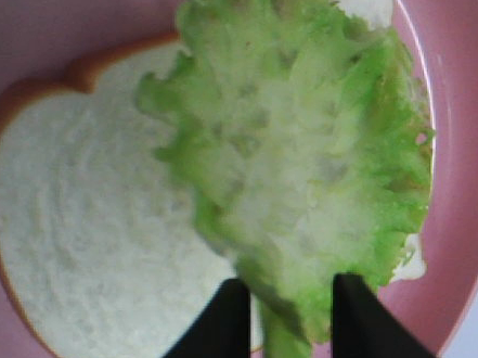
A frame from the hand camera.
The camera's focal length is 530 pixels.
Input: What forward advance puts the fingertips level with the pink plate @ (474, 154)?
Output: Counting only the direction the gripper points, the pink plate @ (474, 154) is ahead of the jaw tips by 91 mm.
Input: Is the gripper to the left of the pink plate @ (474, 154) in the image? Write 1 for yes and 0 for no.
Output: 1
